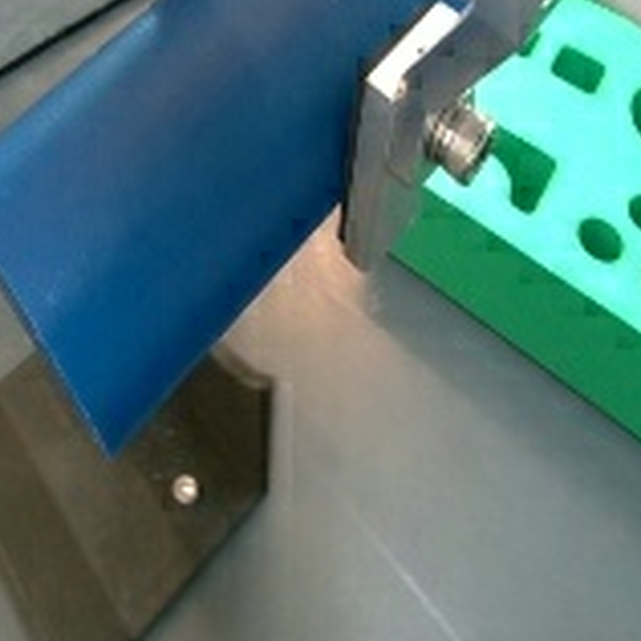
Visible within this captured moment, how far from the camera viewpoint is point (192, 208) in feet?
0.39

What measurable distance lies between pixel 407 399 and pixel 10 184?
0.799 feet

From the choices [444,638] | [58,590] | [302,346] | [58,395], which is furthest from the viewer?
[302,346]

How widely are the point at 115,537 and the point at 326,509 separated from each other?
0.10 meters

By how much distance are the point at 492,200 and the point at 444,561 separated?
0.13m

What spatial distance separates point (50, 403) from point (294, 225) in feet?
0.68

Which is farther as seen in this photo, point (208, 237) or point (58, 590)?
point (58, 590)

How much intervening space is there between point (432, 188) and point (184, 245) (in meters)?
0.23

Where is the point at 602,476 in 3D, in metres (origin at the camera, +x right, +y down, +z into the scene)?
(0.132, 0.054, 0.320)

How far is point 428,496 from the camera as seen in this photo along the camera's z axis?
0.31 metres

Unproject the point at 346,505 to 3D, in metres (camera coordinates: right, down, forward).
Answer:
(0.011, 0.063, 0.300)

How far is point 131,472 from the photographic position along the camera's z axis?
0.29 meters

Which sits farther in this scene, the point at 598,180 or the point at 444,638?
the point at 598,180

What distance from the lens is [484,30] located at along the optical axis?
109 mm

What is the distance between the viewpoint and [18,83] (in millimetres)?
403

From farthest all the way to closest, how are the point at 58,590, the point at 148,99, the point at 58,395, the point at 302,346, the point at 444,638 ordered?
the point at 302,346
the point at 58,395
the point at 444,638
the point at 58,590
the point at 148,99

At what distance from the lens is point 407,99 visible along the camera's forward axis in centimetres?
11.5

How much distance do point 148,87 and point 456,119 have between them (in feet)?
0.20

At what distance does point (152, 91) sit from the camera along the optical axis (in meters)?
0.12

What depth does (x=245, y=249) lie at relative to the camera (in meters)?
0.13

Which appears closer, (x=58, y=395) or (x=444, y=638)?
(x=444, y=638)

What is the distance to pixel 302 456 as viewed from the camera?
30.8 cm

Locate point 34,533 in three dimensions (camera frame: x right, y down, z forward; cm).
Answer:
(-11.8, 6.6, 25.4)
